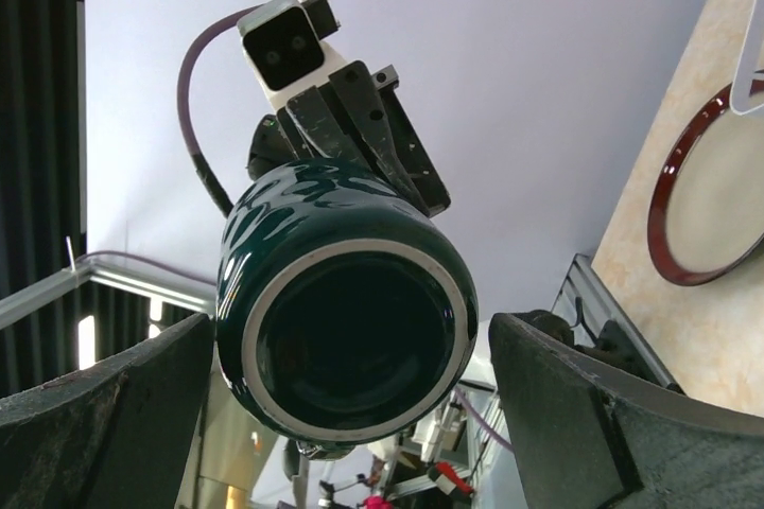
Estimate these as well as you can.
### For the dark green mug at (346,304) to reach the dish rack at (743,95), which vertical direction in the image does it need to move? Format: JSON
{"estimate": "up"}

### Going by the photo, to move the dark green mug at (346,304) to where the dish rack at (743,95) is, would you go right or left? Format: JSON
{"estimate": "right"}

### The dish rack at (743,95) is staying where it is; to get the dark green mug at (346,304) there, must it go farther from the camera or closer to it? Format: JSON
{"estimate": "farther"}

